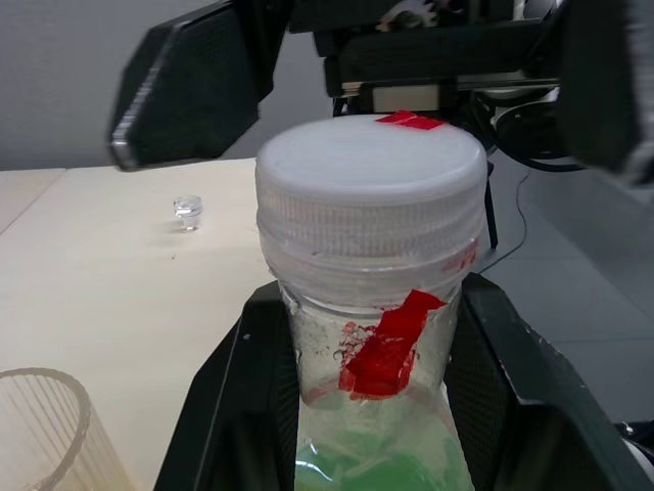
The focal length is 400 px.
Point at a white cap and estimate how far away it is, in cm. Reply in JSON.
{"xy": [371, 205], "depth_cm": 5.3}
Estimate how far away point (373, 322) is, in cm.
6.1
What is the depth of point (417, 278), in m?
0.06
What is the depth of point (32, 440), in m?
0.16
